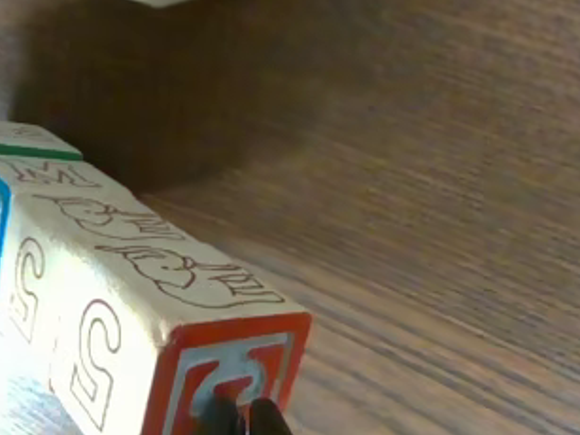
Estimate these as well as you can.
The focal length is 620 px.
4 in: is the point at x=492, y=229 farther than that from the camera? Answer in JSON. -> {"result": true}
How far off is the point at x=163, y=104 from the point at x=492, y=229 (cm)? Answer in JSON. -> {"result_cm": 9.2}
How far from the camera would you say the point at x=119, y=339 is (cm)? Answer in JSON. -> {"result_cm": 9.4}
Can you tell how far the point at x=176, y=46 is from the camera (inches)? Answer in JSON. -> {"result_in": 6.5}
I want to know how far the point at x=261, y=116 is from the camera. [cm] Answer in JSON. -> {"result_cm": 16.0}
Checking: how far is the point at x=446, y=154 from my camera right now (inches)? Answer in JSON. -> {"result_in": 5.8}
